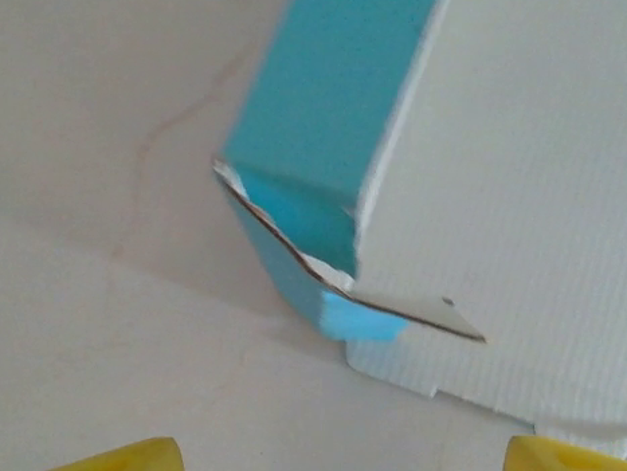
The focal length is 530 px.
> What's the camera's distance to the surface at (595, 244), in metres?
That's 0.213 m.
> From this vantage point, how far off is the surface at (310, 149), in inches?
About 3.5 in.
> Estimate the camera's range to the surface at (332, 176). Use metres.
About 0.087 m from the camera.
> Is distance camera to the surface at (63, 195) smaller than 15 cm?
no
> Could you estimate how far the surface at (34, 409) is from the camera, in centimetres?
Around 21.5 cm.
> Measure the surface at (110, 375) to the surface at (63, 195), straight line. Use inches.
Looks like 3.3 in.
